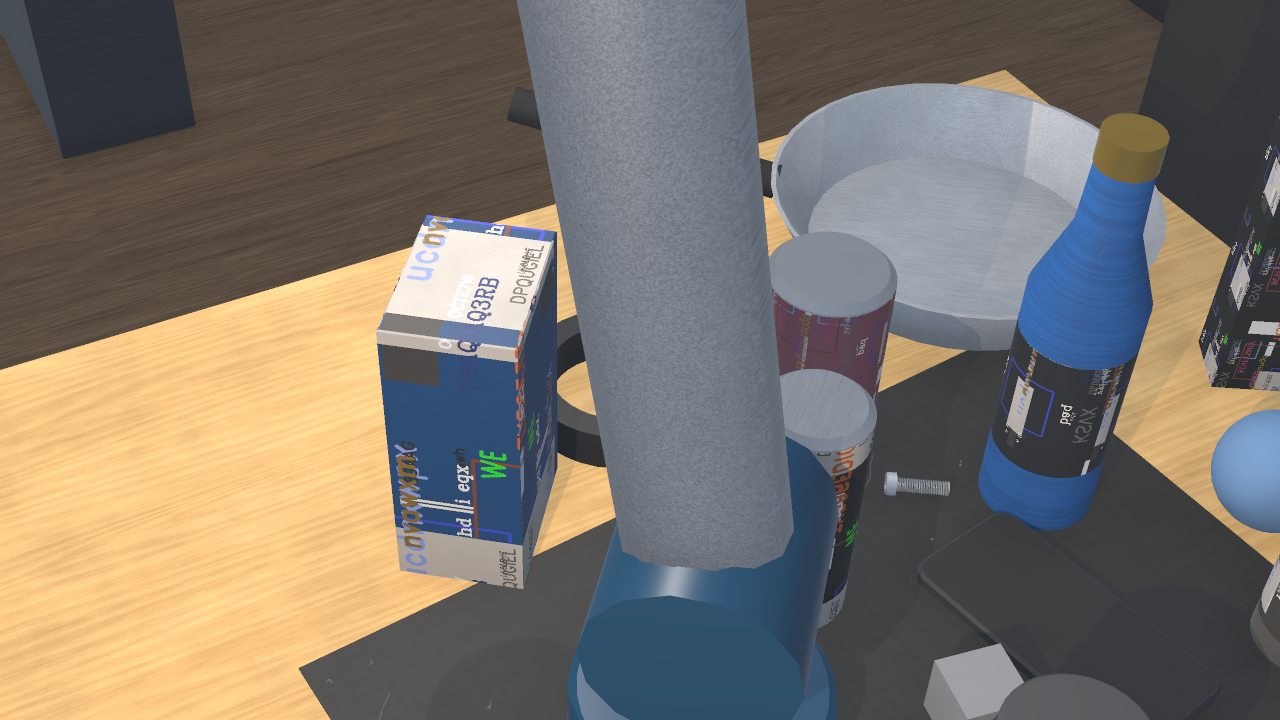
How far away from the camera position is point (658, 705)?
2.220ft

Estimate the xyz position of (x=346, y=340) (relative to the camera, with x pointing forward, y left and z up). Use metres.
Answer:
(0.958, 0.171, 0.011)

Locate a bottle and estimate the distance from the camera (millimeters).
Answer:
(1077, 339), 777 millimeters

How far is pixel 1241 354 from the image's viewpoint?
934 millimetres

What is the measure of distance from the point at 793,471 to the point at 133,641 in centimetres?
33.7

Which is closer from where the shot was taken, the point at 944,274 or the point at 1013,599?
the point at 1013,599

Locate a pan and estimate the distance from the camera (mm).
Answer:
(937, 196), 1073 mm

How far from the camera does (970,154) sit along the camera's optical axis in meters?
1.103

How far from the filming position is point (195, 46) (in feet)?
8.194

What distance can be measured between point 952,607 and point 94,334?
145.7 cm

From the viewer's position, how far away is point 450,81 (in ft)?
8.036

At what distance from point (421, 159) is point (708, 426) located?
1.768 meters

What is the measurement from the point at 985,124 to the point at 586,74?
2.133ft

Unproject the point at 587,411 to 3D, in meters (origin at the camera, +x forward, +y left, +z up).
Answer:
(0.921, 0.029, -0.029)

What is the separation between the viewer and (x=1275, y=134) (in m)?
0.874

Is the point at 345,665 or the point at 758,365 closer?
the point at 758,365

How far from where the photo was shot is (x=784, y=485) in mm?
644

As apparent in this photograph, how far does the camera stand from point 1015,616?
0.812m

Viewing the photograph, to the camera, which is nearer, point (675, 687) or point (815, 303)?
point (675, 687)
